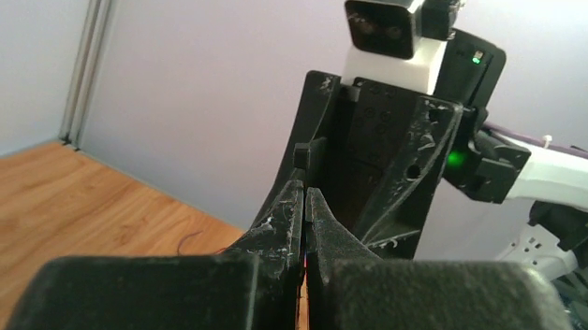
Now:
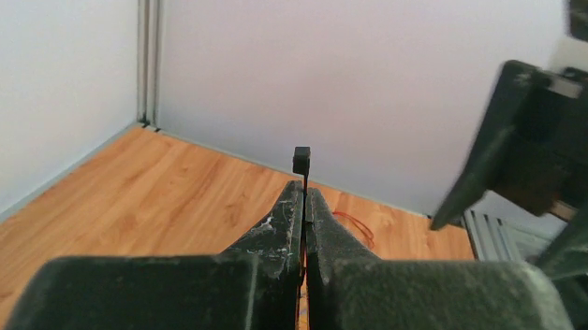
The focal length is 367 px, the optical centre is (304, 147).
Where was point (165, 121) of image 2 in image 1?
[88, 143]
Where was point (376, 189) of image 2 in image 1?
hidden
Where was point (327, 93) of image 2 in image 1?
[245, 137]
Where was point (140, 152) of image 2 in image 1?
[49, 165]
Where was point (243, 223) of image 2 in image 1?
[134, 244]
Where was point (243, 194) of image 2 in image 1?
[143, 219]
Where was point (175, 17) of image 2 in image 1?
[116, 48]
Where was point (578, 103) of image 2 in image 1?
moved
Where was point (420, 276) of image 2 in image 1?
on the gripper
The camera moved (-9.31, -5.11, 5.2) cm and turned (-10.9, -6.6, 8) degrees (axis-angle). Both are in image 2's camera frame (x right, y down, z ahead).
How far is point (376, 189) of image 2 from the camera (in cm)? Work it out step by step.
Match in image 1: hidden, so can't triangulate
Estimated depth ≈ 79.9 cm
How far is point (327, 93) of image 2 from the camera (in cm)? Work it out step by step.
Match in image 1: (245, 137)
Lens distortion: small
Without the rotation = (245, 137) rotated by (10.9, 6.6, -8) degrees = (281, 72)
Disparity in x = 281 − 327 = -46 px
Pixels from centre = 281 − 304 = -23 px
Depth = (focal length × move right − pixels from centre × move ahead) ÷ disparity = (367 × (-9.31) − (-23) × 5.2) ÷ (-46) = (-3416.77 − (-119.6)) ÷ (-46) = -3297.17 ÷ (-46) = 71.7 cm
